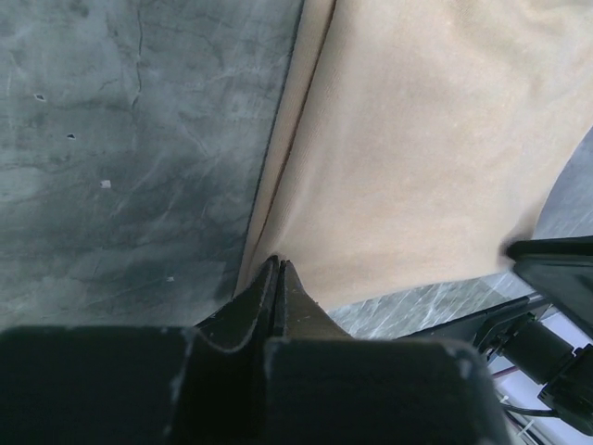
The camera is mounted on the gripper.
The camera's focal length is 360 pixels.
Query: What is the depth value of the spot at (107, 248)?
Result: About 112mm.
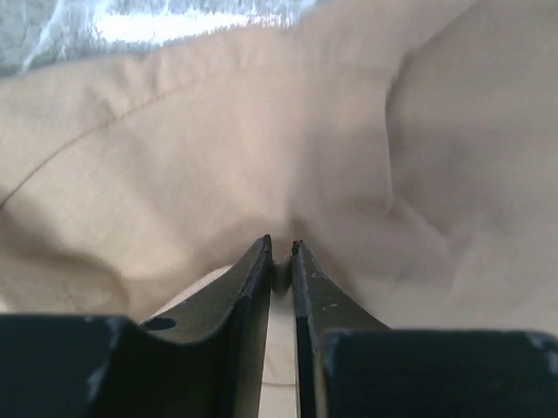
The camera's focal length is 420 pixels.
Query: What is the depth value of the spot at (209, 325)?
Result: About 77mm.
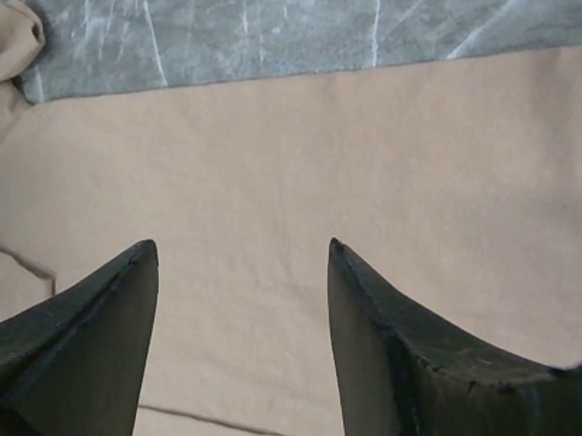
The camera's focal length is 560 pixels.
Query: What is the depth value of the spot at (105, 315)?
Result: About 101mm.
